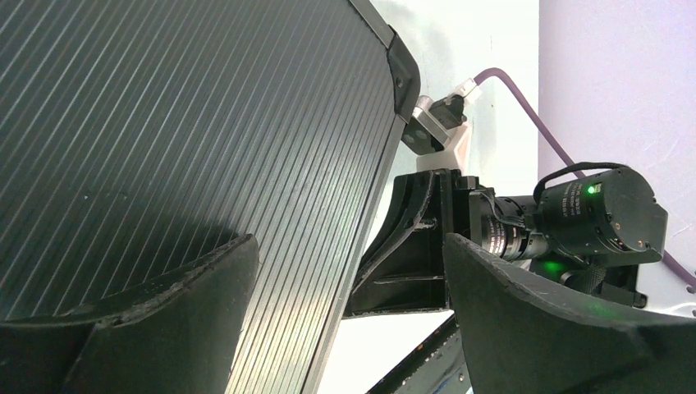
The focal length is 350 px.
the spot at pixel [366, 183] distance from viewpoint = 197 mm
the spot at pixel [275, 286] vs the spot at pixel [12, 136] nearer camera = the spot at pixel [12, 136]
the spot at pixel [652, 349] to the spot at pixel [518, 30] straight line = 680 mm
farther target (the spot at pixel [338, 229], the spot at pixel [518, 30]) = the spot at pixel [518, 30]
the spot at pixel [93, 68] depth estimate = 106 mm
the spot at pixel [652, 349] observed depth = 49 mm
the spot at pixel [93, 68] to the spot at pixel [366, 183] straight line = 130 mm
